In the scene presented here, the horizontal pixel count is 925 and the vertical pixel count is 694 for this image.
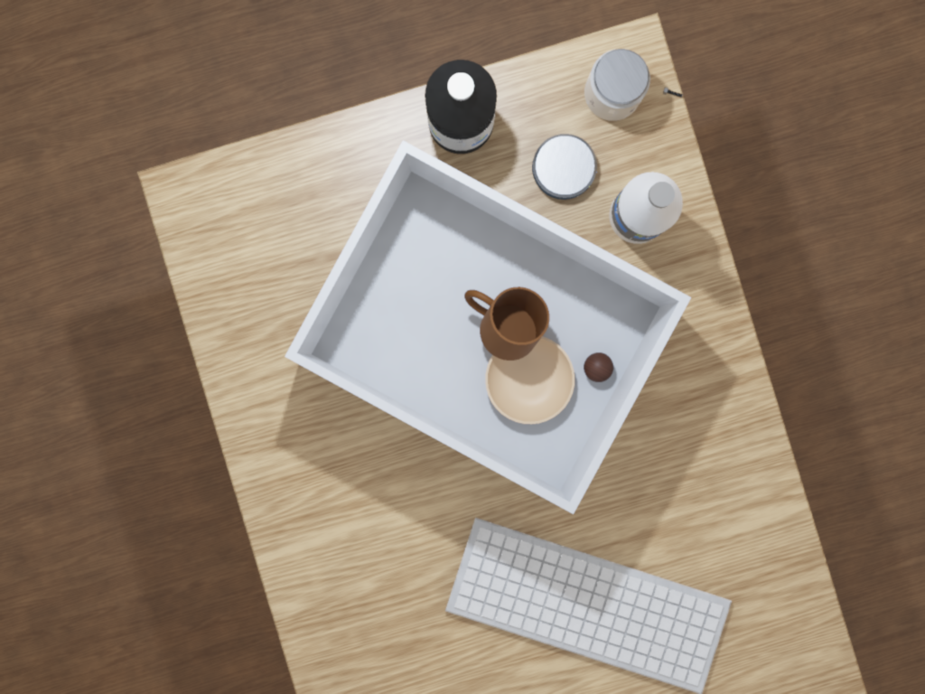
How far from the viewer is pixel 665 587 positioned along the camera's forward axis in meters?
2.439

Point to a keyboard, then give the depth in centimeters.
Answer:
[588, 605], 244.1 centimeters

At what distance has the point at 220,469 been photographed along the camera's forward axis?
338.5 centimetres

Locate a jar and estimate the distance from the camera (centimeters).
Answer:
(617,84), 232.1 centimeters

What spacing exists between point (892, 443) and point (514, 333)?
1.225 meters

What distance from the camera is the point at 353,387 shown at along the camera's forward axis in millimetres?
2239

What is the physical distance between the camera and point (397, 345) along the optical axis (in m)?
2.456

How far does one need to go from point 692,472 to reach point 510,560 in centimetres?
27.0

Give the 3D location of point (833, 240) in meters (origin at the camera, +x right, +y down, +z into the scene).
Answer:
(0.684, -0.196, 3.390)

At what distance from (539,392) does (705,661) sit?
0.417 meters

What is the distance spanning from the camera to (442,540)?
2.456 meters

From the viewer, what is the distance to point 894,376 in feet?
11.114

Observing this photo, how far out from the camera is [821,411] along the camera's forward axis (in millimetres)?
3387

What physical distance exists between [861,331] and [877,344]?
0.039 metres

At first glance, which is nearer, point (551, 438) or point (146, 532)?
point (551, 438)

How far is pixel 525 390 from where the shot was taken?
245.2 cm

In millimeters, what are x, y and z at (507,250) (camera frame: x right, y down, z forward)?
(60, -129, 2458)

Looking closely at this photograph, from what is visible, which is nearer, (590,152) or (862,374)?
(590,152)
